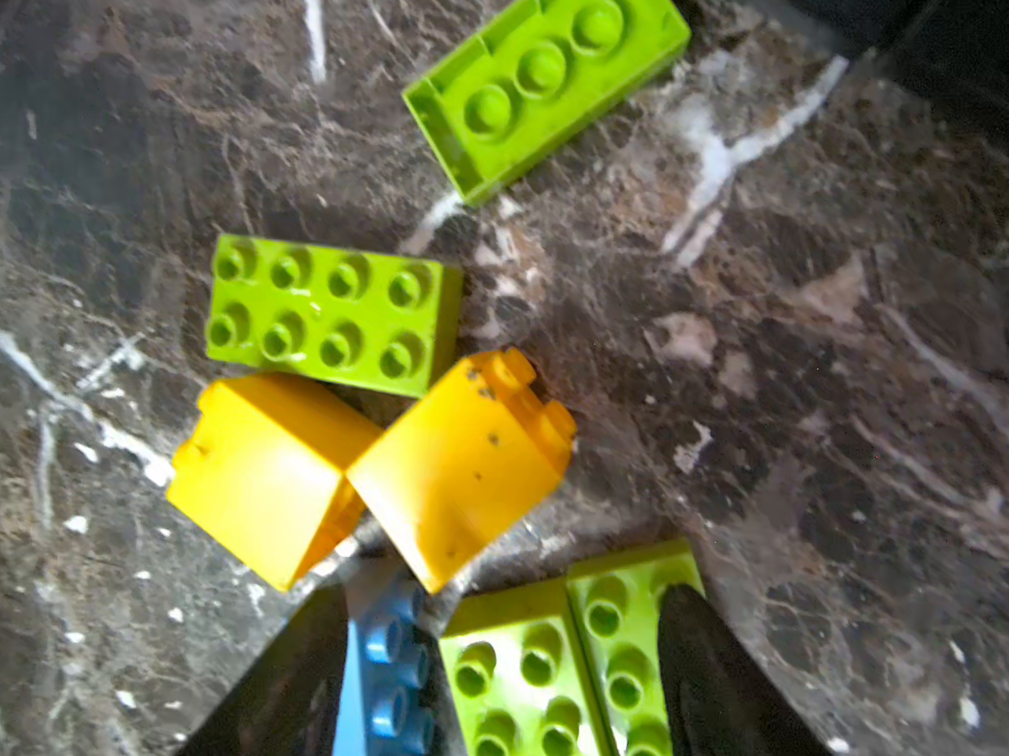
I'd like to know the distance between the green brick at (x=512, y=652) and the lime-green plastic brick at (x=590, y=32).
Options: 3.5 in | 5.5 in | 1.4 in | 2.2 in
5.5 in
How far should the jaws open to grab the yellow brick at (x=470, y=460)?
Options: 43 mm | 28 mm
43 mm
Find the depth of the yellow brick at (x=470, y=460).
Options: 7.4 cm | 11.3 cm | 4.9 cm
11.3 cm
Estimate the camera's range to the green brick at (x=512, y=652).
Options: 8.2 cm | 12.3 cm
12.3 cm
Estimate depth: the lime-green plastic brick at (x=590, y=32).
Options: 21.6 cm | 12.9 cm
12.9 cm
